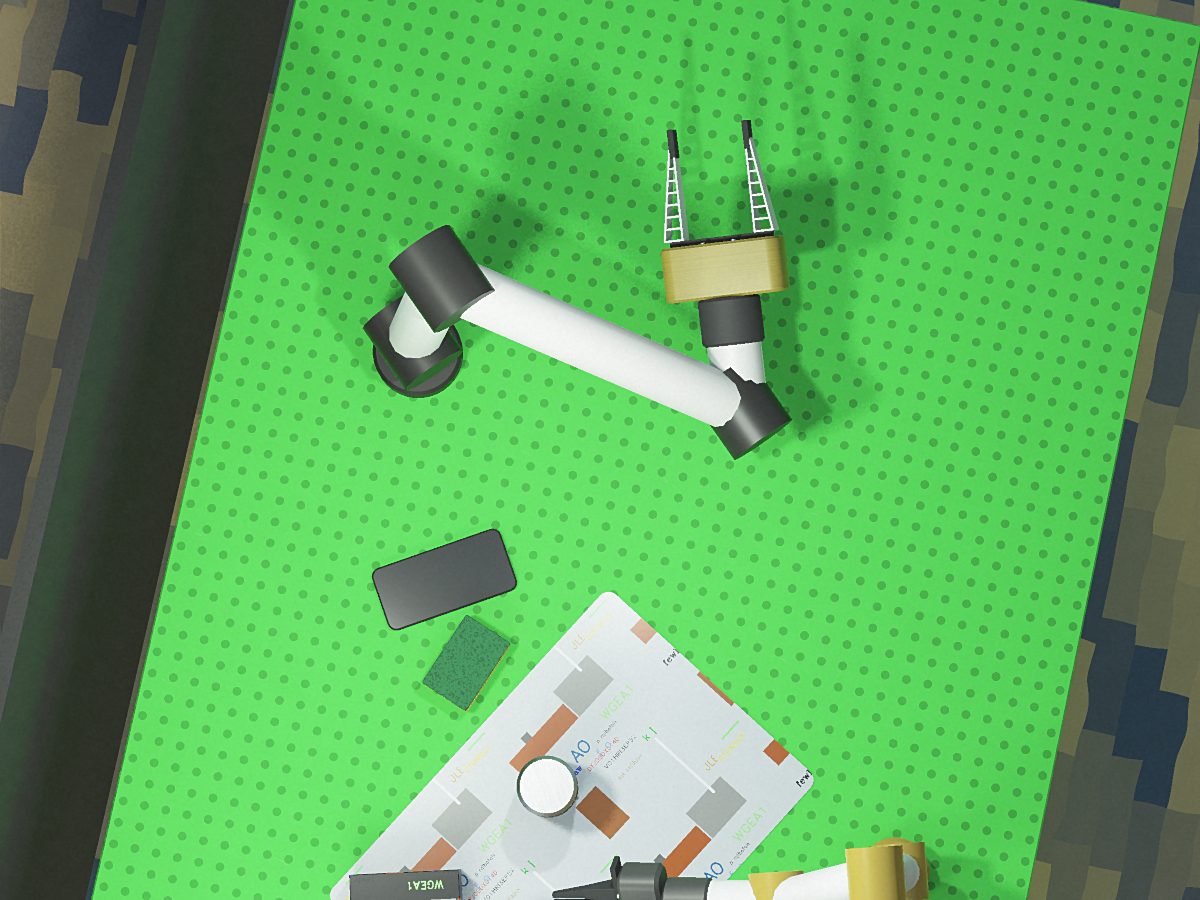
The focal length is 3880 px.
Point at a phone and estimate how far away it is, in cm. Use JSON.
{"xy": [444, 579], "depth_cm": 433.0}
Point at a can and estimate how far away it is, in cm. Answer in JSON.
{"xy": [547, 786], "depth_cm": 419.2}
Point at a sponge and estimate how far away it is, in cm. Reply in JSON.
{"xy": [466, 663], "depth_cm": 429.2}
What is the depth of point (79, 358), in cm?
410.8
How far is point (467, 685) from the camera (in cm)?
428.9
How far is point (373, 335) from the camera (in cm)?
421.7
